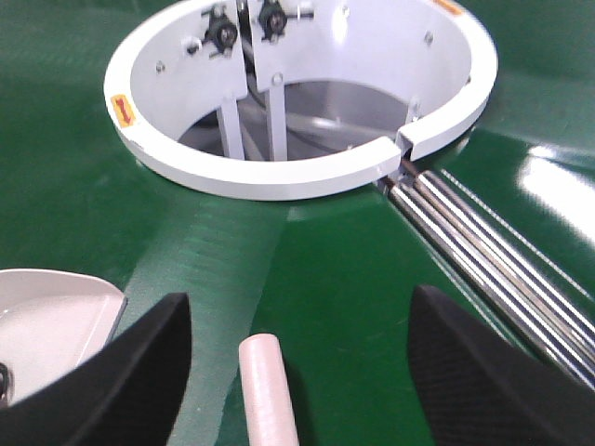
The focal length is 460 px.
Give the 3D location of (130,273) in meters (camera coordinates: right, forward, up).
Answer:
(-0.196, 0.537, -0.079)

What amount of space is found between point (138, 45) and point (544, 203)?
68.5 centimetres

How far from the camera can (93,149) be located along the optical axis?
0.683 metres

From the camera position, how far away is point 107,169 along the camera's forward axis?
654mm

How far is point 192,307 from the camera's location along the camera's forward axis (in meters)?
0.508

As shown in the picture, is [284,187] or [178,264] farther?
[284,187]

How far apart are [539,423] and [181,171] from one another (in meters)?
0.576

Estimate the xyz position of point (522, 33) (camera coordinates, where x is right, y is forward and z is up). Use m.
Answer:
(0.424, 0.882, 0.329)

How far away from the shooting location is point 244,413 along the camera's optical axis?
0.433 meters

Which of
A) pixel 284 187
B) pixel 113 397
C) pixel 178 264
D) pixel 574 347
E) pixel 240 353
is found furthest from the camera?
pixel 284 187

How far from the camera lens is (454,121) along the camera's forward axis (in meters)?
0.649

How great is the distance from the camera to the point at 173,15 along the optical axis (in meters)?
0.865

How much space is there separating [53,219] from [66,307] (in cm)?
14.2

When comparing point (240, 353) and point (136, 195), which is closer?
point (240, 353)

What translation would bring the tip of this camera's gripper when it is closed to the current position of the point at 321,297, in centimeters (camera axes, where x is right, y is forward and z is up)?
(2.5, 39.1, -7.2)

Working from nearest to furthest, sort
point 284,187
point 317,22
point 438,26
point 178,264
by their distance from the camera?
point 178,264 → point 284,187 → point 438,26 → point 317,22

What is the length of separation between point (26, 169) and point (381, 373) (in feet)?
1.827

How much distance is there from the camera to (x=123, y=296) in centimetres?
51.0

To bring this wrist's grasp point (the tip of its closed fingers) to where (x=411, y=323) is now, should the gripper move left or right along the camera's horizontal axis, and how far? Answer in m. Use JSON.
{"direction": "right", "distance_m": 0.030}

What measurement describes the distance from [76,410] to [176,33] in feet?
2.943

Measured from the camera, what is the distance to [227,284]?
1.725ft

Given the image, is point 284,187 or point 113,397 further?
point 284,187

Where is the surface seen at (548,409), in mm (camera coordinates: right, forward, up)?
(35, 65, -29)

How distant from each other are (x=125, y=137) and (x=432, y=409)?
0.619m

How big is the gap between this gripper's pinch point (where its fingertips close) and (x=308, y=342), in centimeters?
37.5

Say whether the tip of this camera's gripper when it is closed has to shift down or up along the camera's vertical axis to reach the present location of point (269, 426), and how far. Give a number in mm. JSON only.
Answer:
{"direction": "down", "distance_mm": 148}

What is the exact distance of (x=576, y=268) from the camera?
0.537 m
